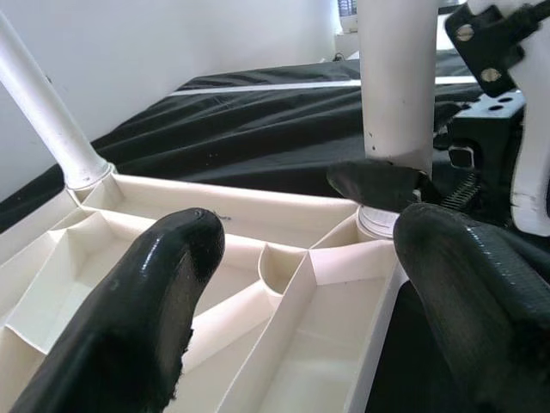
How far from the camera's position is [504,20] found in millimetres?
112

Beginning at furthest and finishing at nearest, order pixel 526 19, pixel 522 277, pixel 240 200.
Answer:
pixel 240 200 → pixel 526 19 → pixel 522 277

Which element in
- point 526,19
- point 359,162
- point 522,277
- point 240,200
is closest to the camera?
point 522,277

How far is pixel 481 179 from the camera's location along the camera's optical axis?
0.496 feet

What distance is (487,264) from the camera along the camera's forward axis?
0.064 meters

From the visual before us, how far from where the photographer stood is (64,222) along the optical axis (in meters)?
0.307

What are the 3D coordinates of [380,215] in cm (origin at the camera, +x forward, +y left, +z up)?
(19.8, -5.7, -0.5)

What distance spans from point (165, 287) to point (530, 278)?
64mm

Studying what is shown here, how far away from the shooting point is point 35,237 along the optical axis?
13.00 inches

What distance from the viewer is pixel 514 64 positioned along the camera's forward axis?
120mm

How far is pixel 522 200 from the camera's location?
139 mm

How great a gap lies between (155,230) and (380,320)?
0.138m

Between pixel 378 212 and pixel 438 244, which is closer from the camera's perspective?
pixel 438 244

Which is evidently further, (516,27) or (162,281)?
(516,27)

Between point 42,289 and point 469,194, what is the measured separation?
28.5cm

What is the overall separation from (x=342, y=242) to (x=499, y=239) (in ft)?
0.514

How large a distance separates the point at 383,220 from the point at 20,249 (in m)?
0.325

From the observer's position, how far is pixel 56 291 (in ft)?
0.863

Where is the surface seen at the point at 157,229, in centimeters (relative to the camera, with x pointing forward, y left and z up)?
(7.8, 2.7, -0.5)

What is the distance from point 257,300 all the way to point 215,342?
1.36 inches

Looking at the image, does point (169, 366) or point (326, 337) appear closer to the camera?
point (169, 366)

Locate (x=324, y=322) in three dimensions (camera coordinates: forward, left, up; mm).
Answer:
(205, -26, -68)

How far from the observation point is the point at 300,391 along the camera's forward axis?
17.6 cm
